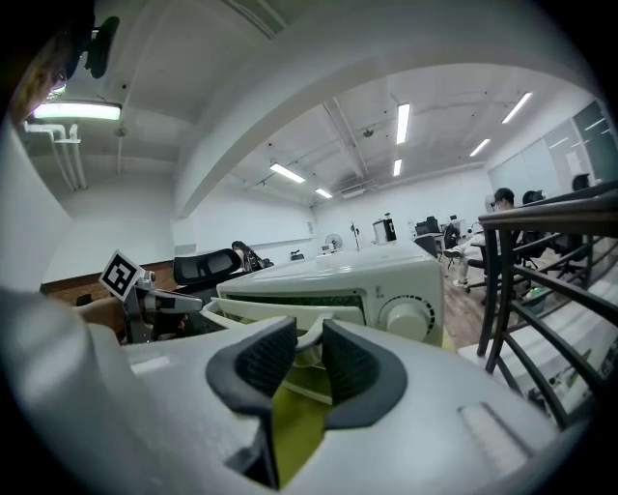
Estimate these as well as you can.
range the dial @ x=410, y=314 to the spot at pixel x=352, y=140: 427 cm
proximity winner the spot at pixel x=327, y=290 vs the dial @ x=410, y=314: the dial @ x=410, y=314
depth at the spot at pixel x=385, y=191: 527 cm
the spot at pixel x=352, y=140 depth estimate: 318 cm
the spot at pixel x=430, y=206 camera depth: 450 cm
camera range to the spot at pixel x=370, y=131: 222 cm
nearest pick (the spot at pixel x=372, y=201, the spot at pixel x=426, y=240): the spot at pixel x=426, y=240
the spot at pixel x=385, y=191 → the spot at pixel x=372, y=201 length: 69 cm
